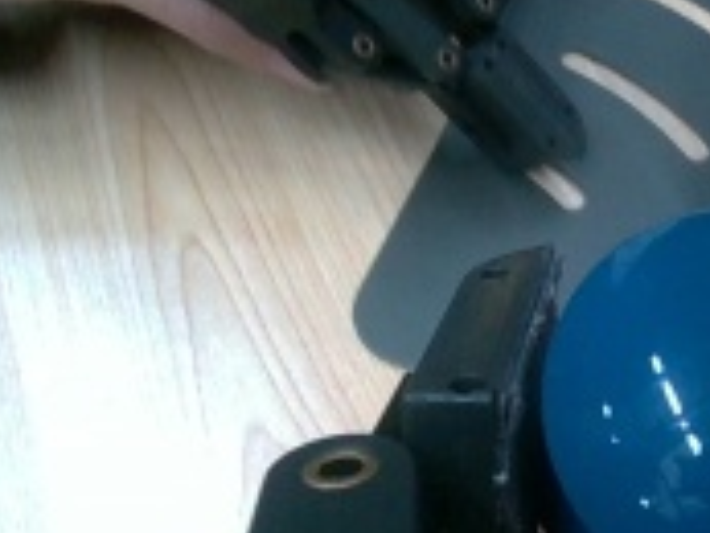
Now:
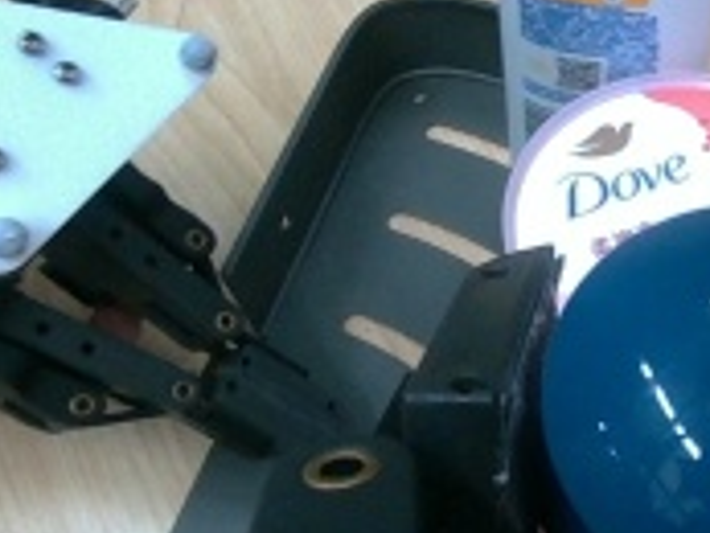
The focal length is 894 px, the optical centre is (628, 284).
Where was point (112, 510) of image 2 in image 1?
[336, 198]
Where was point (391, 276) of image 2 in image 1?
[608, 16]
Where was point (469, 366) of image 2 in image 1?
on the gripper
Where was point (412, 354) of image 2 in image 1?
[628, 92]
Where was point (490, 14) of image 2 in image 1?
out of view
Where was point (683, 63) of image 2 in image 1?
out of view
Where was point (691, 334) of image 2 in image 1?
on the gripper
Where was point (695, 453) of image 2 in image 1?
moved
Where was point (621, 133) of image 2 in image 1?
out of view
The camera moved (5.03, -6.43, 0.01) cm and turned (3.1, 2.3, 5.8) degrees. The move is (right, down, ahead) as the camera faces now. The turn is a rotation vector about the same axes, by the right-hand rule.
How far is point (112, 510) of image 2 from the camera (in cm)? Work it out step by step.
Match in image 1: (336, 198)
Lens distortion: small
Without the rotation = (336, 198) rotated by (-3.1, -2.3, -5.8) degrees = (292, 278)
Parallax in y = 278 - 510 = -232 px
Pixels from centre = 278 - 284 = -6 px
Depth = (focal length * move down - pixels from centre * move ahead) / parallax = (894 * (-6.43) - (-6) * 0.01) / (-232) = (-5748.42 - (-0.06)) / (-232) = -5748.36 / (-232) = 24.8 cm
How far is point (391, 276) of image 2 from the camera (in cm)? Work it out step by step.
Match in image 1: (608, 16)
Lens distortion: small
Without the rotation = (608, 16) rotated by (-3.1, -2.3, -5.8) degrees = (548, 72)
Parallax in y = 72 - 276 = -204 px
Pixels from centre = 72 - 284 = -212 px
Depth = (focal length * move down - pixels from centre * move ahead) / parallax = (894 * (-6.43) - (-212) * 0.01) / (-204) = (-5748.42 - (-2.12)) / (-204) = -5746.3 / (-204) = 28.2 cm
